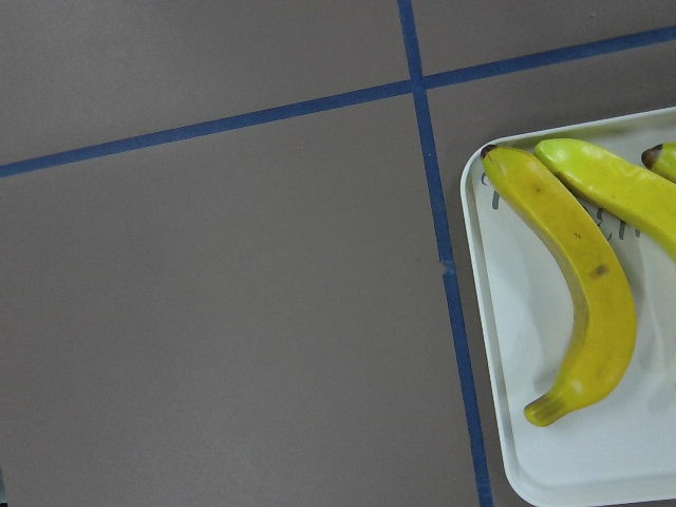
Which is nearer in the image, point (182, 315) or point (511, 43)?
point (511, 43)

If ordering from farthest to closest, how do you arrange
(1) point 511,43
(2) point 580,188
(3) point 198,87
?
(3) point 198,87 → (1) point 511,43 → (2) point 580,188

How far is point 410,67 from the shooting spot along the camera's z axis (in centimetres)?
36.0

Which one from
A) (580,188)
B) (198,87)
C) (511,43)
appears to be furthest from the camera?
(198,87)

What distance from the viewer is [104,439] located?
40.3cm

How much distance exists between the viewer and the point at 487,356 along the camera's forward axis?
1.186ft

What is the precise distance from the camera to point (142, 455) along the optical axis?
1.311 feet

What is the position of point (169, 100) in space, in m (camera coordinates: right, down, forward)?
(-0.132, -0.122, 0.384)

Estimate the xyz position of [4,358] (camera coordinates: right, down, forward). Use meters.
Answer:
(-0.281, 0.086, 0.412)

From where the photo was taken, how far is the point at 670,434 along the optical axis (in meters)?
0.346

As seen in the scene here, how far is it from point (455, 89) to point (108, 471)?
0.409 m

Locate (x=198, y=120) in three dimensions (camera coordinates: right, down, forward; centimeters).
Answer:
(-10.9, -10.5, 38.2)

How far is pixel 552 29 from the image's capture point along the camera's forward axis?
1.138 feet

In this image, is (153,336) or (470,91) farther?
(153,336)

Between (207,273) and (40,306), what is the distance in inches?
5.80

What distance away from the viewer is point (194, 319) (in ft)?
1.278

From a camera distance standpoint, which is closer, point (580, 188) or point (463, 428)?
point (580, 188)

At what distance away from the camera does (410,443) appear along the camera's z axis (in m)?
0.371

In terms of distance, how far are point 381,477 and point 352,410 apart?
0.056m

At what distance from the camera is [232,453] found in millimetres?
390

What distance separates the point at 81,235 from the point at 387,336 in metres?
0.258

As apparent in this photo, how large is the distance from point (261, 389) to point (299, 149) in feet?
0.617

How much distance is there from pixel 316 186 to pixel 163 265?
0.452 ft
